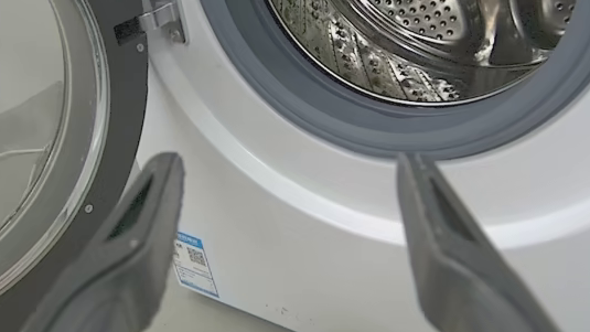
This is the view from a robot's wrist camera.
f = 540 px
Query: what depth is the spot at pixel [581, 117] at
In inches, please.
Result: 15.4 in
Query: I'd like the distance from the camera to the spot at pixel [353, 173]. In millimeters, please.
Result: 519 mm
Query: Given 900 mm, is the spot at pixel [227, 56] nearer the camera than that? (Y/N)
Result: Y
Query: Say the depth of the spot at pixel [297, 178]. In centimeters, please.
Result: 55.6 cm
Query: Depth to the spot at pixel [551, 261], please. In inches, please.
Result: 17.6 in
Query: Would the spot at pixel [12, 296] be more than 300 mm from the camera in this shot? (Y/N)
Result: Y
